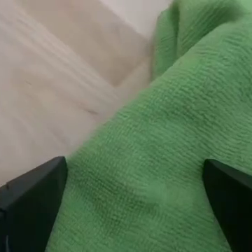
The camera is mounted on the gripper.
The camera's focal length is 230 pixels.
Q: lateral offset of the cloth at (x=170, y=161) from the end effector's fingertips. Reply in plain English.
For the fingers to line up with the cloth at (x=170, y=161), the hand should shift 15 mm right.
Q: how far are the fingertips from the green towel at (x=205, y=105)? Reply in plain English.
Distance from the claw tips to the green towel at (x=205, y=105) is estimated at 43 mm.
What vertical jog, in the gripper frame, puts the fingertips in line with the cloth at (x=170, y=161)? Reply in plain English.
In gripper coordinates, the vertical delta from the gripper's pointing axis to the cloth at (x=170, y=161) is 4 mm up.
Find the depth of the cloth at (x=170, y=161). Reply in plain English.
In this image, the depth of the cloth at (x=170, y=161) is roughly 104 mm.
